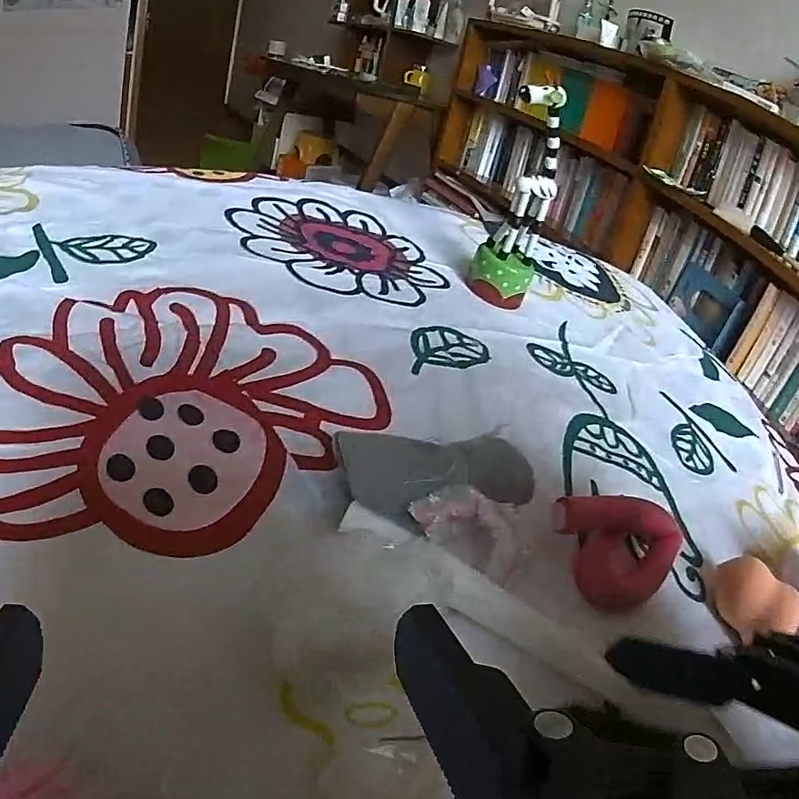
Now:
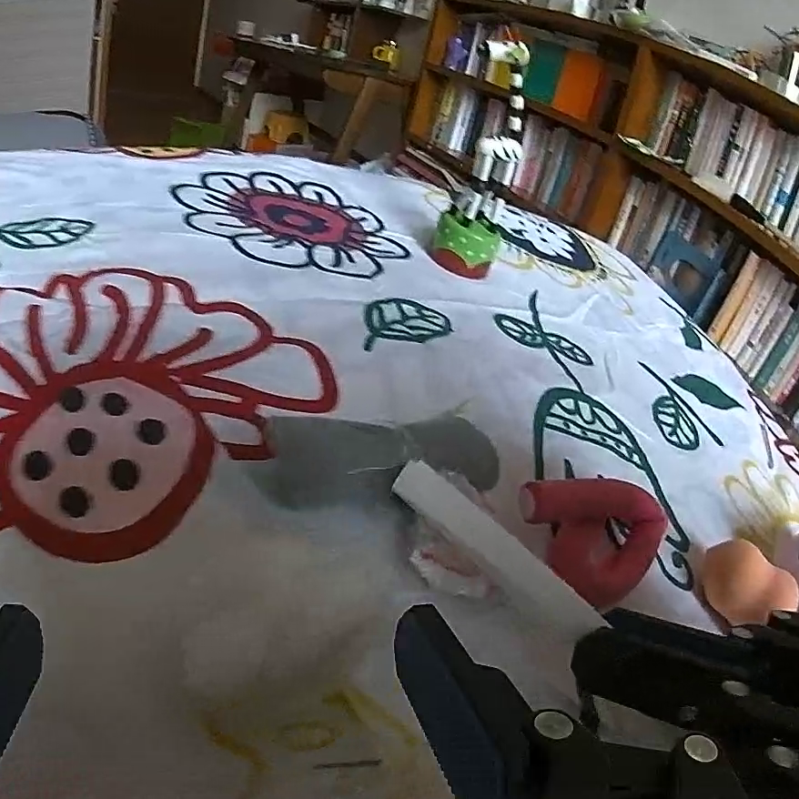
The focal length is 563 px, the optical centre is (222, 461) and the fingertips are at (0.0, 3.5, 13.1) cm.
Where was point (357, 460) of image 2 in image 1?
[411, 472]
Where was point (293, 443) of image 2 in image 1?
[354, 456]
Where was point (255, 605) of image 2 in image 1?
[324, 599]
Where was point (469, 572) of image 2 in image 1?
[508, 575]
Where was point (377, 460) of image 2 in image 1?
[428, 474]
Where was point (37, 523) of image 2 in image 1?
[125, 520]
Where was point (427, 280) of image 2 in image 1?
[466, 310]
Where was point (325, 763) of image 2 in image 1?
[388, 737]
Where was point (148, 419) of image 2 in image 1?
[222, 430]
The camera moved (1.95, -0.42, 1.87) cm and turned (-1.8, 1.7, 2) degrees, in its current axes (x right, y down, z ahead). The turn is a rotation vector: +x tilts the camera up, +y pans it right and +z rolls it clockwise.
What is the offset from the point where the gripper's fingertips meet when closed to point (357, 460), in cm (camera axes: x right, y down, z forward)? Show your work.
In image 1: (411, 472)
Lens distortion: too large to triangulate
Estimated depth ≈ 17.4 cm
Right of the camera = (x - centre x) × depth / focal length = (357 - 222) × 17.4 / 563 = 4.2 cm
Down from the camera = (y - centre y) × depth / focal length = (460 - 461) × 17.4 / 563 = 0.0 cm
Offset = (right, down, depth) - fingertips = (4.2, 0.0, 17.4) - (0.0, 3.5, 13.1) = (4.2, -3.5, 4.3) cm
Between the fingers? no
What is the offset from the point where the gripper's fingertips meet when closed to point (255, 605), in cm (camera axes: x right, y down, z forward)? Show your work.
In image 1: (324, 599)
Lens distortion: small
Corrected for the turn = (324, 599) rotated by (1.8, -1.7, -2) degrees = (311, 576)
Parallax in x = 311 - 255 = 56 px
Pixels from centre = 311 - 222 = 89 px
Depth = (focal length × move right - pixels from centre × move ahead) / parallax = (563 × 1.95 - 89 × 1.87) / 56 = (1097.85 - 166.43) / 56 = 931.42 / 56 = 16.6 cm
Right of the camera = (x - centre x) × depth / focal length = (255 - 222) × 16.6 / 563 = 1.0 cm
Down from the camera = (y - centre y) × depth / focal length = (605 - 461) × 16.6 / 563 = 4.2 cm
Offset = (right, down, depth) - fingertips = (1.0, 4.2, 16.6) - (0.0, 3.5, 13.1) = (1.0, 0.7, 3.5) cm
Between the fingers? no
